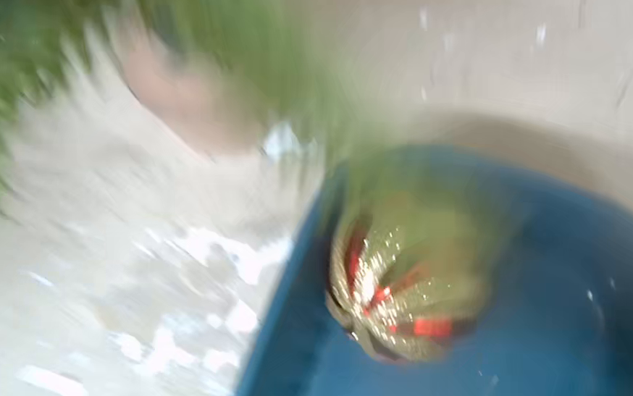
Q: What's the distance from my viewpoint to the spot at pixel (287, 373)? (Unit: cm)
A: 22.2 centimetres
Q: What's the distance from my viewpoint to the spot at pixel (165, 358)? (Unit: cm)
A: 27.5 centimetres
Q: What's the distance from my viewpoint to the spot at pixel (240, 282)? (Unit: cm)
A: 27.8 centimetres
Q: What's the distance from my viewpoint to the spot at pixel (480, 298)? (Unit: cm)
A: 19.3 centimetres
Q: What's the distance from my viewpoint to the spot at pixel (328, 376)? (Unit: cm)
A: 24.8 centimetres
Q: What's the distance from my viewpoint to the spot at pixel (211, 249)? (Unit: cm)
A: 28.8 centimetres
